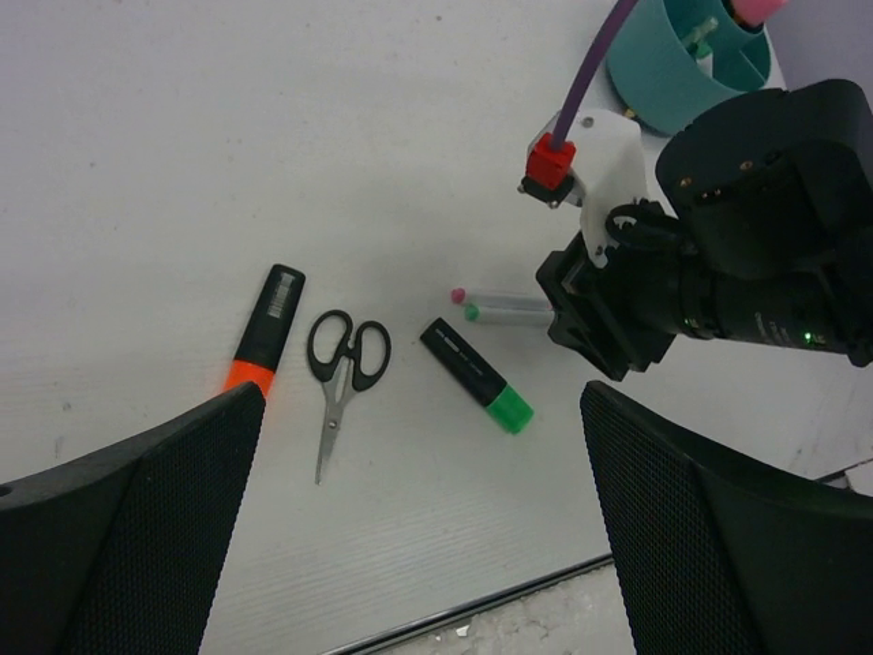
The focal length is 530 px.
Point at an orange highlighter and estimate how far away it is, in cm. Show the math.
Position in the image: (259, 354)
Endpoints: (247, 325), (285, 338)
Span in pixels = sqrt((285 - 247)^2 + (338 - 325)^2) = 40 px
Actual span ≈ 2.5 cm
Distance from the camera = focal length * actual span / span in pixels = 530 * 2.5 / 40 = 33.1 cm
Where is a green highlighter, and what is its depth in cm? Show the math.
Position in the image: (468, 367)
Endpoints: (427, 327), (525, 425)
Span in pixels = sqrt((525 - 427)^2 + (425 - 327)^2) = 139 px
Actual span ≈ 10.5 cm
Distance from the camera = focal length * actual span / span in pixels = 530 * 10.5 / 139 = 40.0 cm
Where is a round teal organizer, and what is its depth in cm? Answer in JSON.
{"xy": [659, 81], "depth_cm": 50.9}
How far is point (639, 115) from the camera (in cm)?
55.0
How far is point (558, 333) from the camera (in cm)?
38.7
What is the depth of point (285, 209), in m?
0.381
